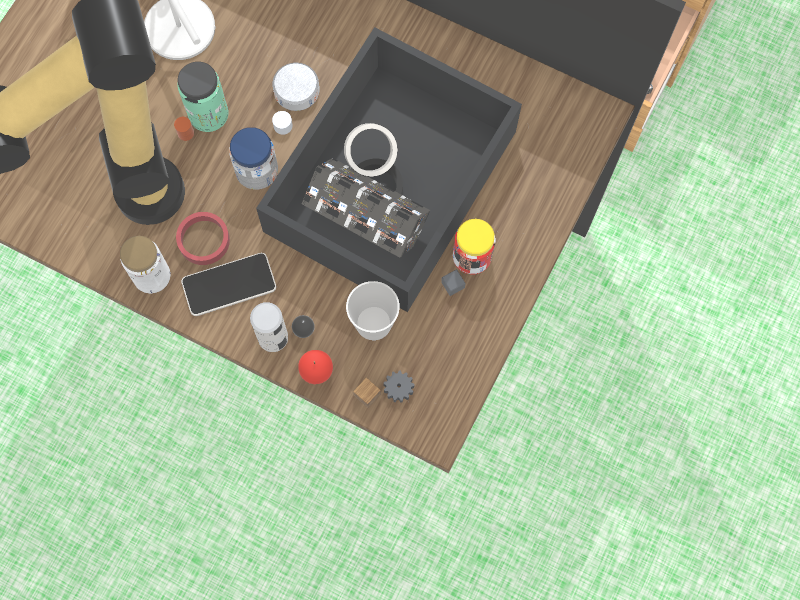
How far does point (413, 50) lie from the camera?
7.431 ft

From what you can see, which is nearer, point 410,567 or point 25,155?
point 25,155

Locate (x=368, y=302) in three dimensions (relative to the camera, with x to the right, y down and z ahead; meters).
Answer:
(-0.055, 0.004, 2.228)

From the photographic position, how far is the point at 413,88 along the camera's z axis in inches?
93.39

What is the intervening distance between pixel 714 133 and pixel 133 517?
166.3cm

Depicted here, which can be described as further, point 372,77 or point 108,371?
point 108,371

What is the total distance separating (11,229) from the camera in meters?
2.292

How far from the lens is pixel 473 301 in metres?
2.256

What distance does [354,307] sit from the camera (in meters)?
2.197

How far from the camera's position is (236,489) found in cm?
287.8

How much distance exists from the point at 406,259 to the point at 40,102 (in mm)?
717

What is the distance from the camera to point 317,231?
2.290 metres

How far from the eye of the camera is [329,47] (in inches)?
94.46

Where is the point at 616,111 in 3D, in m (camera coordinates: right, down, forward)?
(0.402, -0.350, 2.364)

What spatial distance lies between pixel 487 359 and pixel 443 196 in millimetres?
313

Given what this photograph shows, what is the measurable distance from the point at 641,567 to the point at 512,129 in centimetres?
110.3
